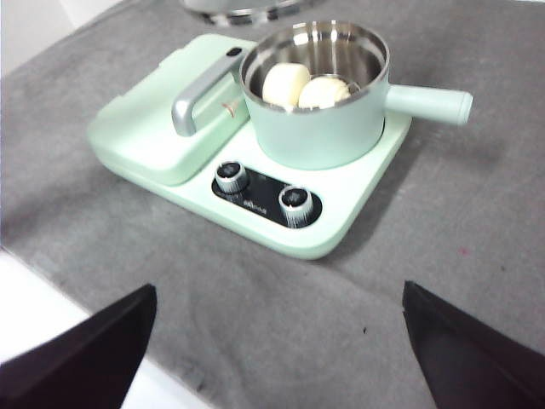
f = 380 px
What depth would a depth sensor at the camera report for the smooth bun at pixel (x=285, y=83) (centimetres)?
41.9 cm.

